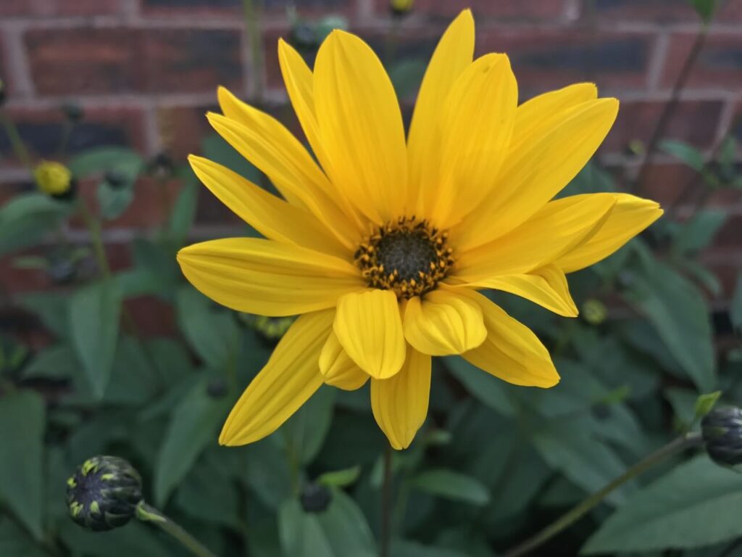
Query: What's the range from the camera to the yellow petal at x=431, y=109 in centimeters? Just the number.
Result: 24.2
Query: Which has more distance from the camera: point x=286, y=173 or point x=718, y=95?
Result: point x=718, y=95
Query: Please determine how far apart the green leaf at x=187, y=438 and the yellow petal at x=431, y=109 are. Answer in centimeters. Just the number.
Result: 12.3
